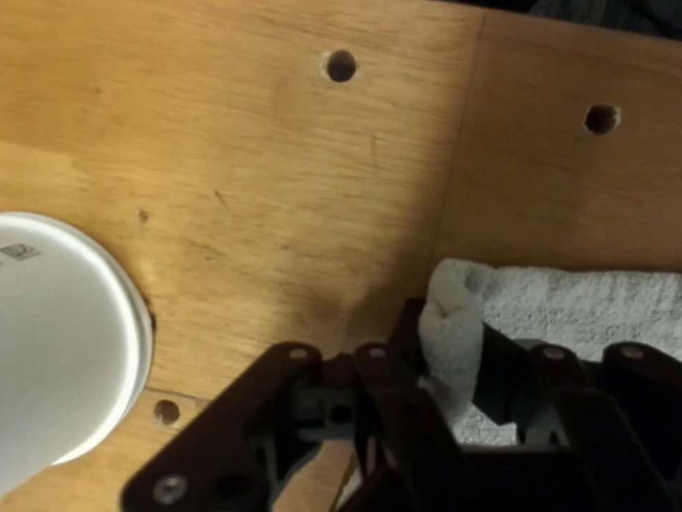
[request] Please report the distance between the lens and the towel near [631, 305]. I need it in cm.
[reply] Estimated at 16.6 cm.
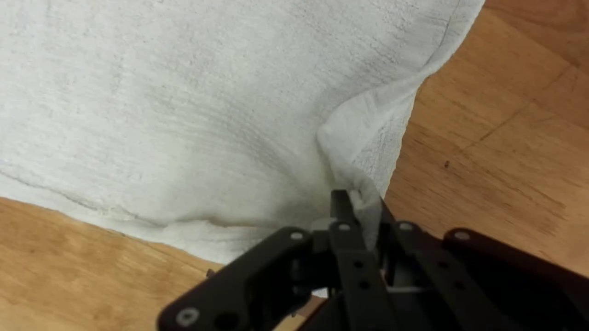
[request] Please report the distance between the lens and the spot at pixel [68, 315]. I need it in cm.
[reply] Estimated at 22.9 cm.
